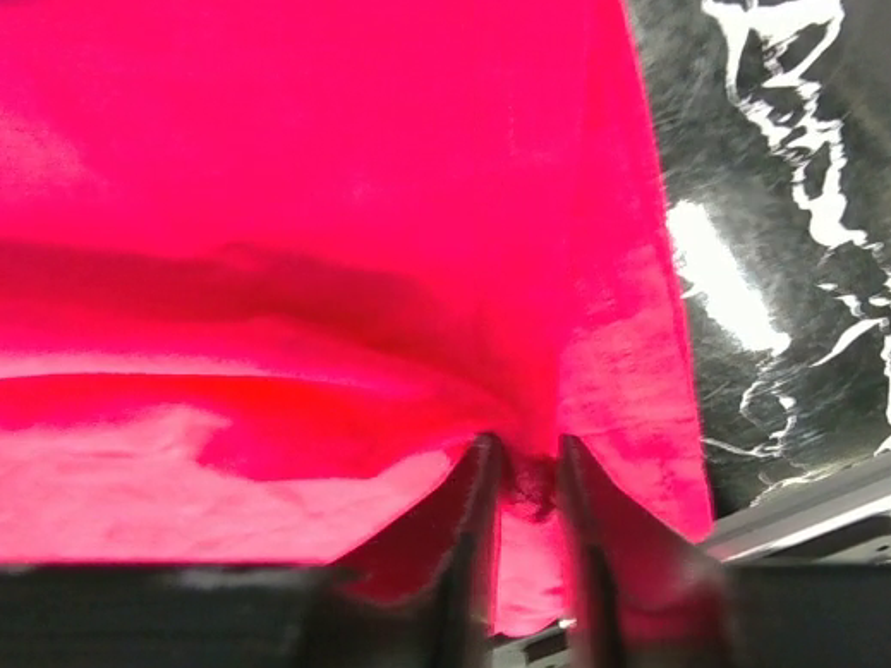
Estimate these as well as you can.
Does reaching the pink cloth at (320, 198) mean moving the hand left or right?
left
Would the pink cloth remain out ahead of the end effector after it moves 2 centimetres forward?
yes
